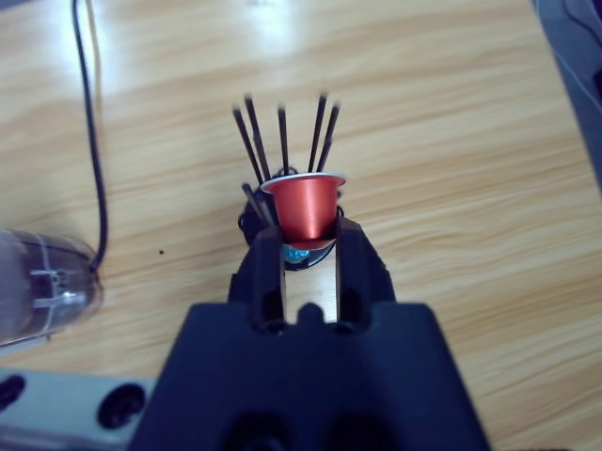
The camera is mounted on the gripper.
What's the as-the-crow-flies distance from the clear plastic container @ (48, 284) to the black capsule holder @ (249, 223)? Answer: 18.3 centimetres.
